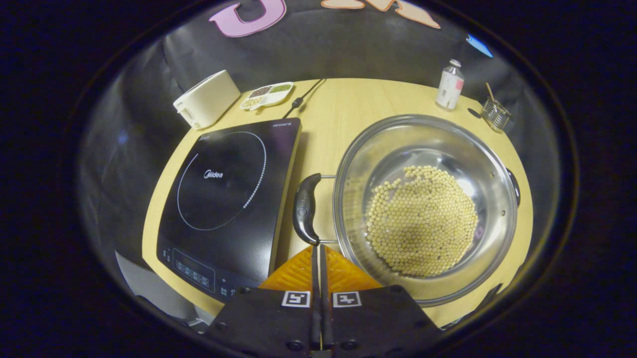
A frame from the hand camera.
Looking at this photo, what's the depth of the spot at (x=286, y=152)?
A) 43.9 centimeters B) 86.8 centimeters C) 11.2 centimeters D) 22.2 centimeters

D

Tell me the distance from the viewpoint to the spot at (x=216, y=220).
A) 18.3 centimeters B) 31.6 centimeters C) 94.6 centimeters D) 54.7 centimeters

A

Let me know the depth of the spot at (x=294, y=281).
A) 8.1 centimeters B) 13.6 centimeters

A

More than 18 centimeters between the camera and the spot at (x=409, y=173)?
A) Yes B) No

A

